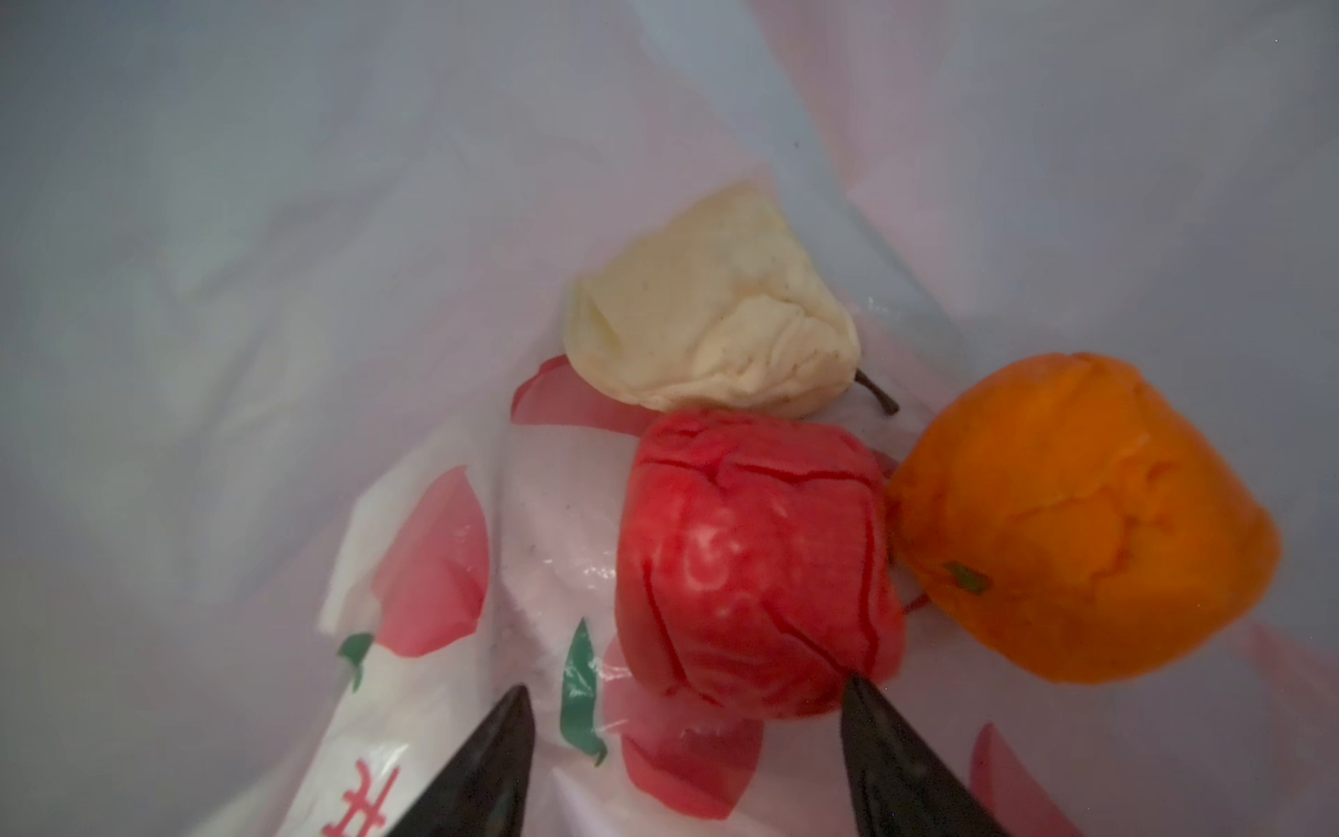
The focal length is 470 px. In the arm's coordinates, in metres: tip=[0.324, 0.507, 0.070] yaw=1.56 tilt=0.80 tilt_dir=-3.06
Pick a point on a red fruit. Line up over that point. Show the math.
Red fruit: pixel (755, 602)
Spot straight below the gripper: (690, 671)
Gap right in the picture ≈ 0.017 m
Gap up in the picture ≈ 0.018 m
Picture right, in the arm's axes = (cos(yaw), sin(yaw)) = (cos(1.56), sin(1.56)) = (0.011, 1.000)
Picture up, in the arm's axes = (-sin(yaw), cos(yaw)) = (-1.000, 0.011)
Move = gap right * picture right + gap up * picture up = 0.017 * (0.011, 1.000) + 0.018 * (-1.000, 0.011) = (-0.018, 0.017) m
Target = tip + move = (0.324, 0.507) + (-0.018, 0.017) = (0.306, 0.524) m
Length of the move = sqrt((-0.018)^2 + 0.017^2) = 0.025 m
Lined up before moving (within 0.02 m)? 0.025 >= 0.02, so no
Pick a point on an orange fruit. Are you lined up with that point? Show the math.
Orange fruit: pixel (1085, 466)
Spot straight below the gripper: (690, 671)
Gap right in the picture ≈ 0.083 m
Gap up in the picture ≈ 0.042 m
Picture right, in the arm's axes = (cos(yaw), sin(yaw)) = (cos(1.56), sin(1.56)) = (0.011, 1.000)
Picture up, in the arm's axes = (-sin(yaw), cos(yaw)) = (-1.000, 0.011)
Move = gap right * picture right + gap up * picture up = 0.083 * (0.011, 1.000) + 0.042 * (-1.000, 0.011) = (-0.041, 0.083) m
Target = tip + move = (0.324, 0.507) + (-0.041, 0.083) = (0.283, 0.590) m
Length of the move = sqrt((-0.041)^2 + 0.083^2) = 0.093 m
Lined up (within 0.02 m)? 0.093 >= 0.02, so no
